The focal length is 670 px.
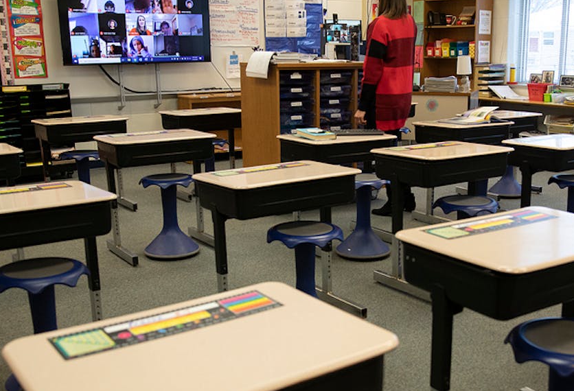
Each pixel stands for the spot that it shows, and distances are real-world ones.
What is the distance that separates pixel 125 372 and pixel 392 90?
3.89 m

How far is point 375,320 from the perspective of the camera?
3.35m

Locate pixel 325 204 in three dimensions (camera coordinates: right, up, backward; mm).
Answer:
(182, -41, -3116)

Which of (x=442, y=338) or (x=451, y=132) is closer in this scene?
(x=442, y=338)

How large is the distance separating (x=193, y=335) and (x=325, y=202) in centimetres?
174

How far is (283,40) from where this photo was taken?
850 cm

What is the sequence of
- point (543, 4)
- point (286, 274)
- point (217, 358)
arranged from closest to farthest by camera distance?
point (217, 358) < point (286, 274) < point (543, 4)

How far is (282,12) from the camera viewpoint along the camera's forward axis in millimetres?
8421

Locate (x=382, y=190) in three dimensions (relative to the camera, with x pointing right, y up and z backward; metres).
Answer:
(0.88, 0.05, -6.17)

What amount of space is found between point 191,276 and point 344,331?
2.85m

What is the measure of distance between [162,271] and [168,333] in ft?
9.48

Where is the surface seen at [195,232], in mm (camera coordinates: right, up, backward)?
(-662, -271, -4941)

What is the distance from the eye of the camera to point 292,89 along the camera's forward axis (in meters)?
5.65

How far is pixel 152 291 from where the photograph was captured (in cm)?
391

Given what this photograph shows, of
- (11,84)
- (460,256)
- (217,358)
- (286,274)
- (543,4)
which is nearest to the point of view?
(217,358)

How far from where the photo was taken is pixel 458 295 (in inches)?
73.4

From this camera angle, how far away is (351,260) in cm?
435

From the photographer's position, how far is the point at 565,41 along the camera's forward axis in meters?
8.08

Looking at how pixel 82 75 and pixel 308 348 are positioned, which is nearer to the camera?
pixel 308 348

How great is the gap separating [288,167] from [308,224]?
0.29m

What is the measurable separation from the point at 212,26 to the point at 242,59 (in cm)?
52

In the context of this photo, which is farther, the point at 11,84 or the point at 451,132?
the point at 11,84

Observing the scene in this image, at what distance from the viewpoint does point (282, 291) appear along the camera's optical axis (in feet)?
5.55
